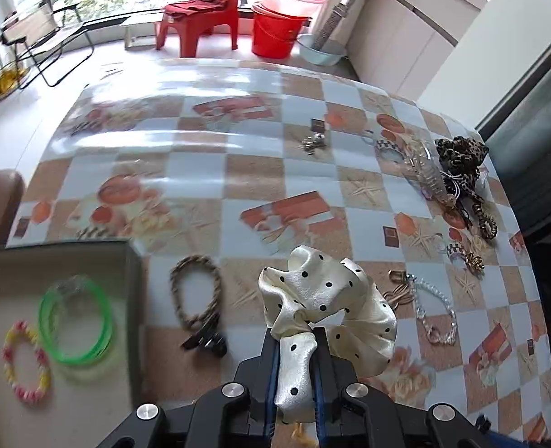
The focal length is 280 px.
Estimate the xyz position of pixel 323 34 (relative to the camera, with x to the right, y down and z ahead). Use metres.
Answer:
(0.270, -1.207, 1.450)

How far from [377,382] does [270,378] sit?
0.639 feet

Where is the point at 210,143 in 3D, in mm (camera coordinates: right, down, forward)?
(-77, -97, 319)

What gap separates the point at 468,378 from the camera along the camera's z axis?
0.230 m

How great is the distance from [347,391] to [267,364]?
0.029m

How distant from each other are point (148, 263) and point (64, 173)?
6.97 inches

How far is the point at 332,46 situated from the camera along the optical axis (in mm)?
1520

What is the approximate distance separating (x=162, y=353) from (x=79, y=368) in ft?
0.267

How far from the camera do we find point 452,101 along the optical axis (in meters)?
0.620

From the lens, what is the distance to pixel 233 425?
0.201ft

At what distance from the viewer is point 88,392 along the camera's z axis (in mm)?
164

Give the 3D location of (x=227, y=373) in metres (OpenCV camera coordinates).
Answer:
(-0.041, 0.121, 0.202)

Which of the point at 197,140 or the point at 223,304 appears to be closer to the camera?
the point at 223,304

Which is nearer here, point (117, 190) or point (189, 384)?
point (189, 384)

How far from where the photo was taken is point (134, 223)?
25.4 centimetres

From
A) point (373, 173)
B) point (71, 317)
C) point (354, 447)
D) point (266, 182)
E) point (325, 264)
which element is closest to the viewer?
point (354, 447)

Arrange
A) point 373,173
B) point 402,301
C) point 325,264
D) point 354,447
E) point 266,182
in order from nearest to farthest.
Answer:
point 354,447
point 325,264
point 402,301
point 266,182
point 373,173

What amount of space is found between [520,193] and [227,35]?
1.898 meters

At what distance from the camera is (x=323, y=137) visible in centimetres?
35.4

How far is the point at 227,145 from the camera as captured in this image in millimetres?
322

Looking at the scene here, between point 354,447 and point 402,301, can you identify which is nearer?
point 354,447

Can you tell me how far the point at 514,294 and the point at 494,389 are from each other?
162mm

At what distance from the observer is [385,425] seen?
0.053 meters
